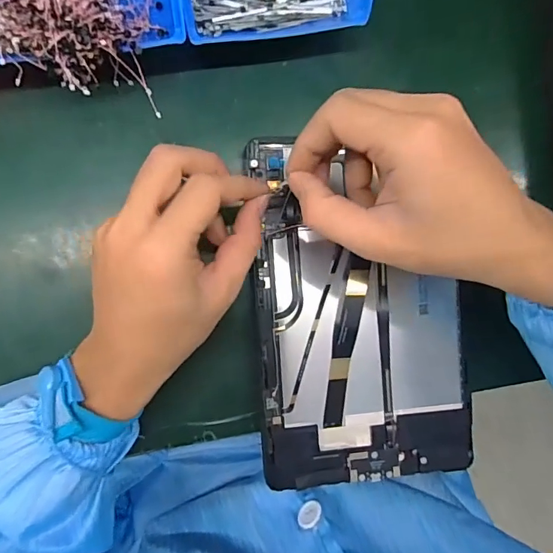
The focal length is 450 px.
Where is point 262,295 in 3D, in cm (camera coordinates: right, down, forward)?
(-1.0, 1.3, 30.8)

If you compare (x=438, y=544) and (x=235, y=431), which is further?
(x=235, y=431)

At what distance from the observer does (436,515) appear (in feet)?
0.991

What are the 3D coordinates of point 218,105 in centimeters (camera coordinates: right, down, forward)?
(-4.3, -12.6, 33.4)

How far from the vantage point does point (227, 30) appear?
0.300 metres

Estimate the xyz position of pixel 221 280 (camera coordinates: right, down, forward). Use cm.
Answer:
(-3.1, 0.2, 25.5)

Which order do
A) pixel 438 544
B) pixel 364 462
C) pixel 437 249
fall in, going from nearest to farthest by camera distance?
pixel 437 249 < pixel 438 544 < pixel 364 462

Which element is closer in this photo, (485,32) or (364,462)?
(364,462)

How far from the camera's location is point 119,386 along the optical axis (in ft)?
0.828

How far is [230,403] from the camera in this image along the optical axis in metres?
0.360

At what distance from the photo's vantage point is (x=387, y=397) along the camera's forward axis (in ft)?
1.058

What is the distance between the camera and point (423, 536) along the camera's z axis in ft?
0.971

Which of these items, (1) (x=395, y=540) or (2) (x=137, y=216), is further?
(1) (x=395, y=540)

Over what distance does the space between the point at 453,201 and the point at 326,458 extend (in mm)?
202

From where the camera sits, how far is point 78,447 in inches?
9.94

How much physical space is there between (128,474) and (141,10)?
408 millimetres

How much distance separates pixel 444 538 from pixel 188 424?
188 mm

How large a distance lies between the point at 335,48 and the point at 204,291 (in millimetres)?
226

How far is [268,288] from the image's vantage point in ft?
1.014

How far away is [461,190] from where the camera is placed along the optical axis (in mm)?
197

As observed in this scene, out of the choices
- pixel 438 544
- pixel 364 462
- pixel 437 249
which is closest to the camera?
pixel 437 249

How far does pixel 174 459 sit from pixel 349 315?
256 millimetres

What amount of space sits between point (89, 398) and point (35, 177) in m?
0.170
